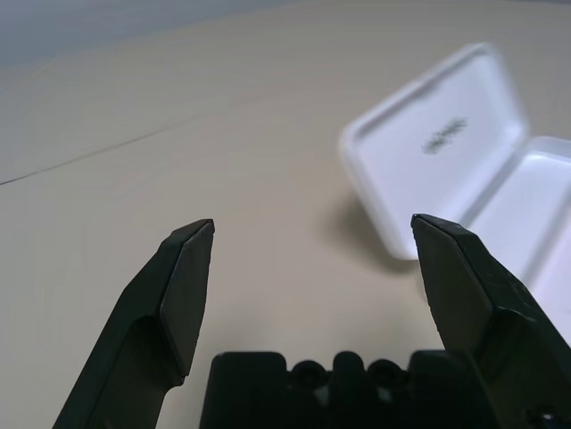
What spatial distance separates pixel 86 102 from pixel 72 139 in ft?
0.40

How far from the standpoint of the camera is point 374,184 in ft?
0.64

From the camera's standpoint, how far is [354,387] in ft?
0.20

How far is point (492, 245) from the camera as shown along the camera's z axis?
223mm

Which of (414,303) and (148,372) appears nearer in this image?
(148,372)

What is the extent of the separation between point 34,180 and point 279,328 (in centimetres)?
29.6

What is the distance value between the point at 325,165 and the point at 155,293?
24.8 centimetres

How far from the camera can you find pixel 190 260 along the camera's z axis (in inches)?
3.94

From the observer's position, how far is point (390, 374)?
0.209ft

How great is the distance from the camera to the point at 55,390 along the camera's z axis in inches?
6.86

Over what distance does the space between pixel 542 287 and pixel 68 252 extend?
30.7 centimetres

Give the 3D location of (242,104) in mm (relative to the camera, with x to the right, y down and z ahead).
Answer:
(-54, -139, 437)

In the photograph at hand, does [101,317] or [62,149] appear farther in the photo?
[62,149]

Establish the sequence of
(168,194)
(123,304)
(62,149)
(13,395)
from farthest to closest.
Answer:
(62,149), (168,194), (13,395), (123,304)

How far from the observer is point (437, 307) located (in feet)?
0.34

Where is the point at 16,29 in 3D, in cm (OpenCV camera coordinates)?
(-49.7, -34.3, 64.6)

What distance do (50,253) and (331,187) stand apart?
216 millimetres

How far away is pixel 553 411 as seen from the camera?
2.46 inches

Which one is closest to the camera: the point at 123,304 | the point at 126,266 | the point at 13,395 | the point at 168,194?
the point at 123,304

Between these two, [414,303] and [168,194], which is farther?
[168,194]

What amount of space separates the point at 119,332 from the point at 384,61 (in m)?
0.52

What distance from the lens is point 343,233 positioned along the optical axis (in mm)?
244

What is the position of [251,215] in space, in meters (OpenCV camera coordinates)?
(-0.026, 0.000, 0.268)
